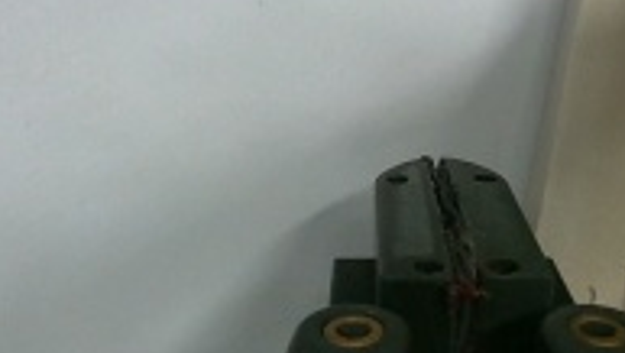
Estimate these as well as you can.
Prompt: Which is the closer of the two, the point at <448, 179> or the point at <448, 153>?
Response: the point at <448, 179>

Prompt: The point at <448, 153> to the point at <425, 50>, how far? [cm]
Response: 2.3 centimetres

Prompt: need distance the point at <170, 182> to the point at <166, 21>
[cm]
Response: 3.5 centimetres

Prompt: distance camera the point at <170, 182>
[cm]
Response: 12.6 centimetres

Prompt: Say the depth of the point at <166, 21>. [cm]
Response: 14.2 centimetres

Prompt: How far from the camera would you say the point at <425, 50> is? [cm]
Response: 13.6 centimetres

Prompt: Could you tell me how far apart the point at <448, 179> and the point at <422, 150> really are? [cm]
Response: 2.6 centimetres

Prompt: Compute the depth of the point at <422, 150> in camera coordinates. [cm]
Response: 12.7 centimetres

